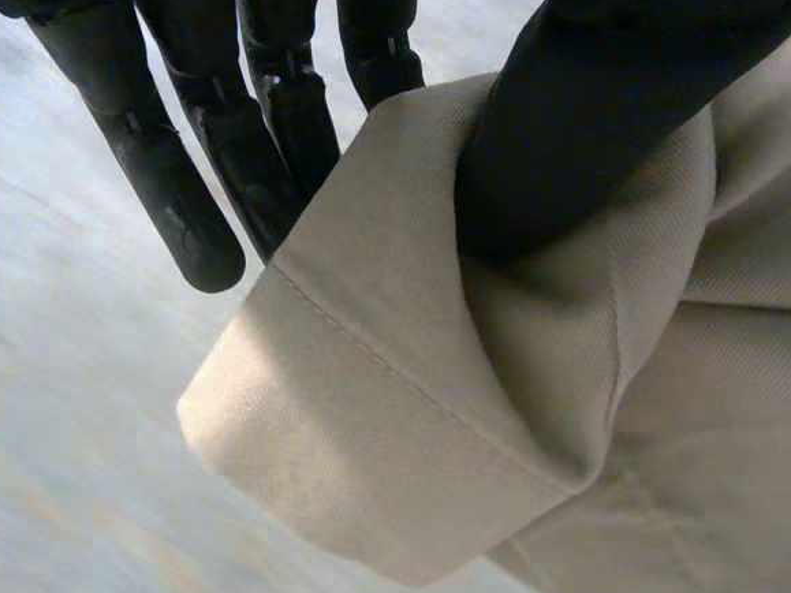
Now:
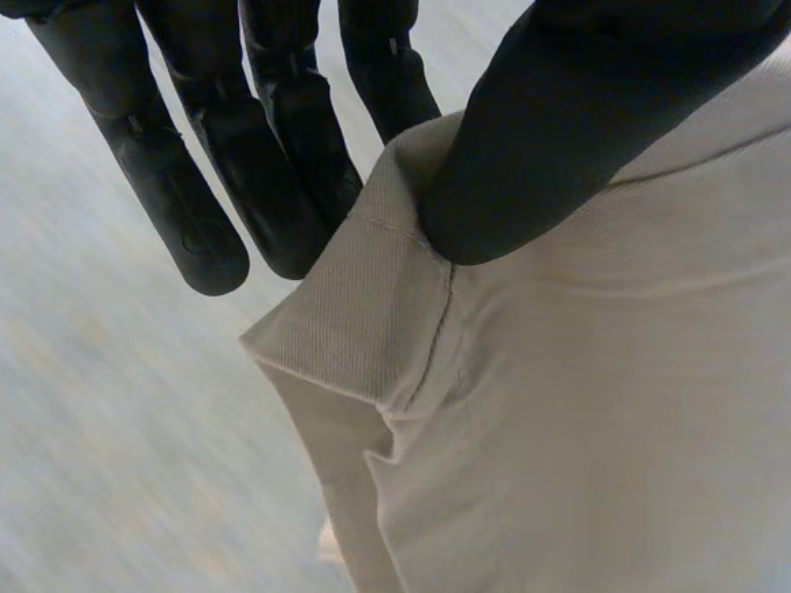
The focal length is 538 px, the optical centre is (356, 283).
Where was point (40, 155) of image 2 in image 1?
[175, 362]
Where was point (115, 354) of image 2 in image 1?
[278, 576]
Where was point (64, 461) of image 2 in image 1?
out of view
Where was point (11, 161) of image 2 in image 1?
[149, 374]
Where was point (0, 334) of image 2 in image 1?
[156, 570]
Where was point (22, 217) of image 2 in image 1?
[165, 432]
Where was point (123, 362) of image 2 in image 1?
[289, 585]
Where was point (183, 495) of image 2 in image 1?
out of view
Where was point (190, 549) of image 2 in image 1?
out of view
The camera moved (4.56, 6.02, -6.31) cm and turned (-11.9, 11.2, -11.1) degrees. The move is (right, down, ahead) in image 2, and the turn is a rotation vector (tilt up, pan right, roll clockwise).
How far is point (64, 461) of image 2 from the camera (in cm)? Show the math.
In image 1: out of view, so can't triangulate
Depth by eye ≈ 52.7 cm
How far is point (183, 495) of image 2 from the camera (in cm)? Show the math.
In image 1: out of view, so can't triangulate
Depth by eye ≈ 54.5 cm
